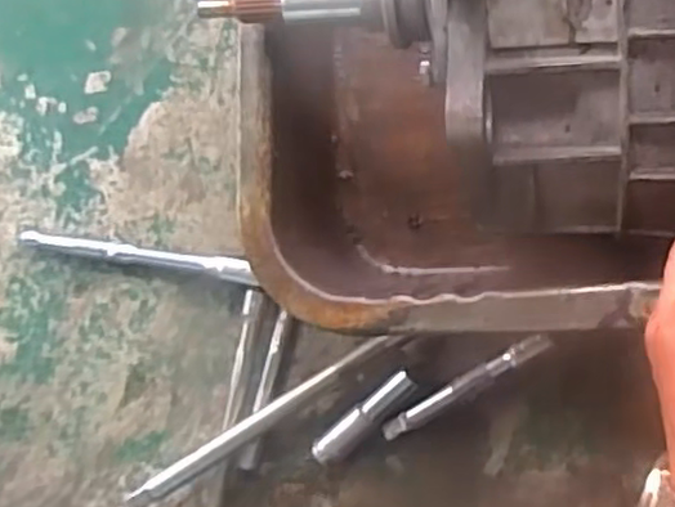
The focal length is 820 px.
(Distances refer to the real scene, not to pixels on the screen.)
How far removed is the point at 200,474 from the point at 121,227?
0.180 metres

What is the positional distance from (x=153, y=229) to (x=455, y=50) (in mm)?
310

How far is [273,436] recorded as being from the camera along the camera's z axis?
57.4cm

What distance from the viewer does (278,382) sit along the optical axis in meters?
0.578

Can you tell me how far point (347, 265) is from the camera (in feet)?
1.776

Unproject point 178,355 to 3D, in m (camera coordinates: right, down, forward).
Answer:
(-0.106, 0.069, 0.604)

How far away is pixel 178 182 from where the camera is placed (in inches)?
23.83

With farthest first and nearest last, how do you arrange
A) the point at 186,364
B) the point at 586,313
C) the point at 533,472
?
the point at 186,364 → the point at 533,472 → the point at 586,313

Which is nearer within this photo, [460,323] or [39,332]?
[460,323]

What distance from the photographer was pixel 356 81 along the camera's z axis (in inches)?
21.87

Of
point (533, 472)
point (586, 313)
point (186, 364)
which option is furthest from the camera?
point (186, 364)

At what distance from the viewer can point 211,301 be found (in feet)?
1.954

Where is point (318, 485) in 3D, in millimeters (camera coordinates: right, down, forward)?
(-9, 153, 574)

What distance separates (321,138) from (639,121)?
0.797 feet

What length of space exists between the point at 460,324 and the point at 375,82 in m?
0.199

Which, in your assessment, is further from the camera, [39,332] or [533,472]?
[39,332]

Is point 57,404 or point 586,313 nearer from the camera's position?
point 586,313

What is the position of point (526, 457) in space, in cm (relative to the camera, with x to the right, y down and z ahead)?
(12.1, 13.0, 52.4)

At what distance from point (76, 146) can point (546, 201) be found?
37.6cm

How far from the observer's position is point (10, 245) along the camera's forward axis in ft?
2.120

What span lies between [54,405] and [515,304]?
1.182 ft

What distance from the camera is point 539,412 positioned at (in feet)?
1.702

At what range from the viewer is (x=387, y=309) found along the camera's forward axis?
1.476 feet
